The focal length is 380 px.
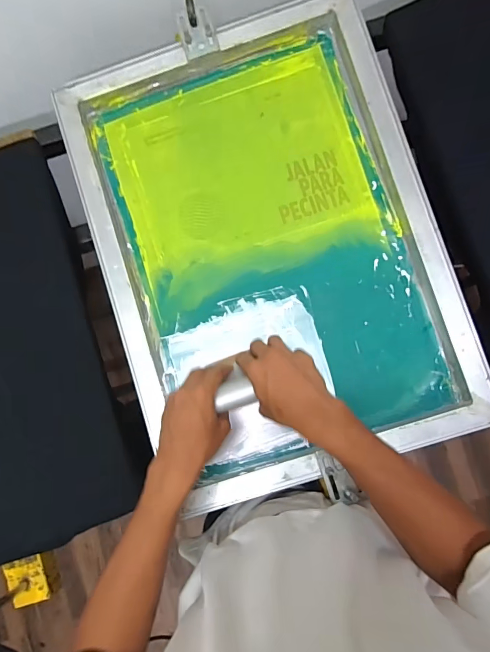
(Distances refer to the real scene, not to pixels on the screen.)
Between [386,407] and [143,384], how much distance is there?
0.347 meters

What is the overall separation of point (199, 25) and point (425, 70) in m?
0.347

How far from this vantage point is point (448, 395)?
520mm

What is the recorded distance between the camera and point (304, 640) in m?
0.211

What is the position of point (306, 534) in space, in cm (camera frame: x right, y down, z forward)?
(6.2, 21.4, 35.3)

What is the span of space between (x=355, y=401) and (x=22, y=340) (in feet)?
1.680

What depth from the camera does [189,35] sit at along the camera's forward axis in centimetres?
63.8

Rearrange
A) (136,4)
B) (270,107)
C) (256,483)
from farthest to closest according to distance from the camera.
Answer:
(136,4), (270,107), (256,483)

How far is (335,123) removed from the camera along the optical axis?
2.028 feet

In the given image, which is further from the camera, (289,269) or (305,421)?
(289,269)

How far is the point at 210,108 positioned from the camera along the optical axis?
2.086 ft

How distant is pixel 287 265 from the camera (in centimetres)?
57.7

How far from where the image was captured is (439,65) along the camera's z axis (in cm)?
62.5

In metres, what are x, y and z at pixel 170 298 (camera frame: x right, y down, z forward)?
(-0.112, -0.035, 0.578)

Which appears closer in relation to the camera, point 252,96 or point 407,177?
point 407,177

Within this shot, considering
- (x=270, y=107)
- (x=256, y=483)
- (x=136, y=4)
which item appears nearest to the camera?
(x=256, y=483)

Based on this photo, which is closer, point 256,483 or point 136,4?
point 256,483

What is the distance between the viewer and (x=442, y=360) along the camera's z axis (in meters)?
0.530

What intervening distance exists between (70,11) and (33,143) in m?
0.383

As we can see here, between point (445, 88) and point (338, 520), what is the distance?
63.4 centimetres

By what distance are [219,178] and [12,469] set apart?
541mm

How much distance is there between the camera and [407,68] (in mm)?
670

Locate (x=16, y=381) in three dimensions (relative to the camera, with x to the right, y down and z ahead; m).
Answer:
(-0.353, 0.090, 0.571)
